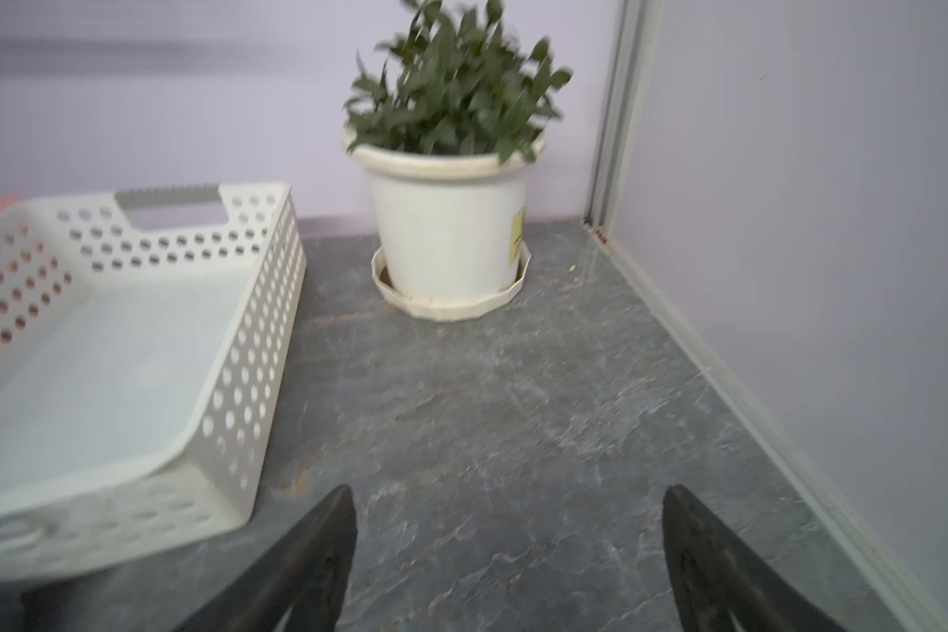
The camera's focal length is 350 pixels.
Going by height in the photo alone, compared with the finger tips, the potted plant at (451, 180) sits higher.
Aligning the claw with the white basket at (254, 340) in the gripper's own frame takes 15.9 centimeters left and 2.8 centimeters down.
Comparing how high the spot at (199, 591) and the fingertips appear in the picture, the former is lower.
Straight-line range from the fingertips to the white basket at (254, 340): 20.5 centimeters.
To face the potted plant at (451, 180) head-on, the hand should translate 3.9 centimeters left and 5.3 centimeters up.
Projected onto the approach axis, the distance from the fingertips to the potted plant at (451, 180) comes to 18.7 centimeters.
